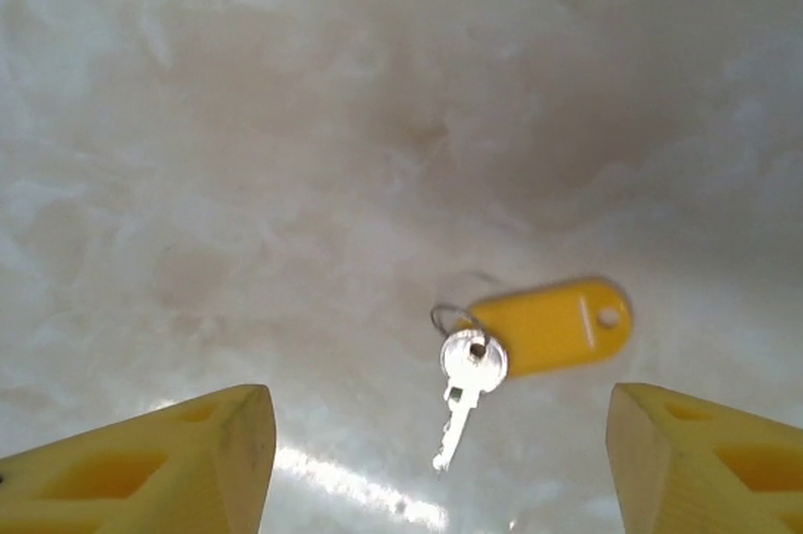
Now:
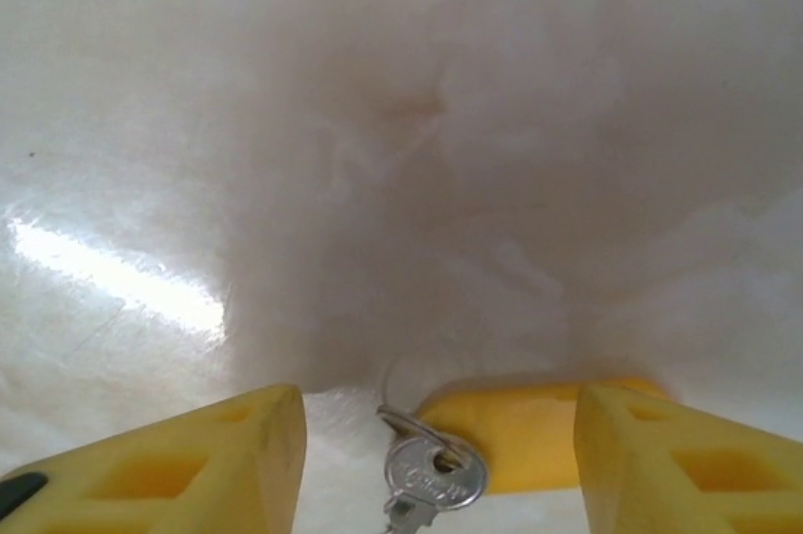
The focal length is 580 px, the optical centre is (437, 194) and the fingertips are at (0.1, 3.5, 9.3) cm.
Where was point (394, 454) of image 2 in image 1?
[444, 348]
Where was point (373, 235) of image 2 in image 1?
[418, 208]
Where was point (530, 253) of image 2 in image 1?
[509, 207]
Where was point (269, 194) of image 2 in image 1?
[360, 192]
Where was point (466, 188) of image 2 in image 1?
[465, 174]
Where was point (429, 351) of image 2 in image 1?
[457, 276]
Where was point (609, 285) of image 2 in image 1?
[561, 221]
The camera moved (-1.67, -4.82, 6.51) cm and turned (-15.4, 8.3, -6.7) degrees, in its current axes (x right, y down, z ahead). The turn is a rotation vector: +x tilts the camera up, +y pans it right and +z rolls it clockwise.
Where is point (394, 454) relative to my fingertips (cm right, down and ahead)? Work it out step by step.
In image 1: (444, 348)
Lens distortion: small
Without the rotation = (444, 348) rotated by (15.4, -8.3, 6.7) degrees = (352, 184)
Shift in y = 184 - 454 = -270 px
Pixels from centre = 184 - 194 = -10 px
Depth = (focal length × move down - pixels from centre × move ahead) / shift = (580 × (-4.82) - (-10) × 6.51) / (-270) = (-2795.6 - (-65.1)) / (-270) = -2730.5 / (-270) = 10.1 cm
Right of the camera = (x - centre x) × depth / focal length = (394 - 437) × 10.1 / 580 = -0.7 cm
Down from the camera = (y - centre y) × depth / focal length = (454 - 194) × 10.1 / 580 = 4.5 cm
From the fingertips = (right, down, depth) - fingertips = (-0.7, 4.5, 10.1) - (0.1, 3.5, 9.3) = (-0.8, 1.0, 0.8) cm
Between the fingers? maybe
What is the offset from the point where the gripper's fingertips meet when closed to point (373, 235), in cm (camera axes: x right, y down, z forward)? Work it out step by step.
In image 1: (418, 208)
Lens distortion: small
Without the rotation = (418, 208) rotated by (15.4, -8.3, 6.7) degrees = (338, 41)
Shift in y = 41 - 235 = -194 px
Pixels from centre = 41 - 194 = -153 px
Depth = (focal length × move down - pixels from centre × move ahead) / shift = (580 × (-4.82) - (-153) × 6.51) / (-194) = (-2795.6 - (-996.03)) / (-194) = -1799.57 / (-194) = 9.3 cm
Right of the camera = (x - centre x) × depth / focal length = (373 - 437) × 9.3 / 580 = -1.0 cm
Down from the camera = (y - centre y) × depth / focal length = (235 - 194) × 9.3 / 580 = 0.7 cm
From the fingertips = (right, down, depth) - fingertips = (-1.0, 0.7, 9.3) - (0.1, 3.5, 9.3) = (-1.1, -2.8, 0.0) cm
Between the fingers? no
